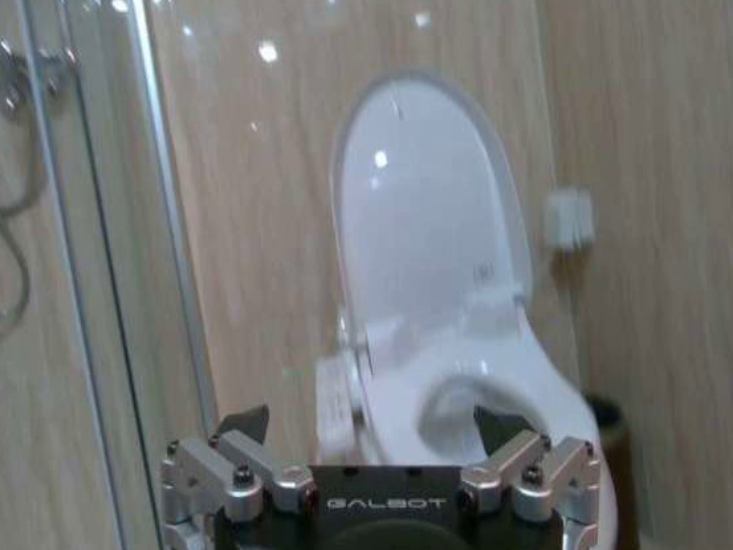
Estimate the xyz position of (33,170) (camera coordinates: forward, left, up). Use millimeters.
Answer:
(1093, 879, 207)

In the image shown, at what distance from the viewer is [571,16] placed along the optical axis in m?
1.106

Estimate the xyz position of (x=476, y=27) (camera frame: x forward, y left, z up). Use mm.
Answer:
(1238, -312, 532)

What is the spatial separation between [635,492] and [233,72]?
1337mm

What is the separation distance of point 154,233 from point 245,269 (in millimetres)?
251

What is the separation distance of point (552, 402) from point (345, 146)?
556 millimetres

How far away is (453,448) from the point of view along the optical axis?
2.924ft

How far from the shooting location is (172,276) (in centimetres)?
113.3

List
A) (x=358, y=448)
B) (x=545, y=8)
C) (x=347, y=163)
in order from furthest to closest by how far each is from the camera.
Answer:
(x=545, y=8) > (x=347, y=163) > (x=358, y=448)

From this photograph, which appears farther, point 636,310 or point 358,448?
point 636,310

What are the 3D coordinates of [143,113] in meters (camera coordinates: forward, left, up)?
(1.113, 0.592, 0.323)

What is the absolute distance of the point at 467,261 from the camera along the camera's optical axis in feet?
3.117

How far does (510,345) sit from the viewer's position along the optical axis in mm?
890

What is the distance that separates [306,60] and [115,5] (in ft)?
1.653

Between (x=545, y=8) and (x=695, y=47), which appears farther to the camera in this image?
(x=545, y=8)

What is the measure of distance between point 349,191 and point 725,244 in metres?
0.698

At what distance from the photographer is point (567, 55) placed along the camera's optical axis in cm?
114.5

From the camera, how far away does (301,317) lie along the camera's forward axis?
46.77 inches

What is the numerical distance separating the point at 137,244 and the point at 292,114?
0.495 metres

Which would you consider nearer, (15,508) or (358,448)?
(358,448)

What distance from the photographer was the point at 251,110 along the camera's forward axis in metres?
1.166

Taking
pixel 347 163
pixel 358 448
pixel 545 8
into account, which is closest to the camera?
pixel 358 448

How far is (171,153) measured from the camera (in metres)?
1.135
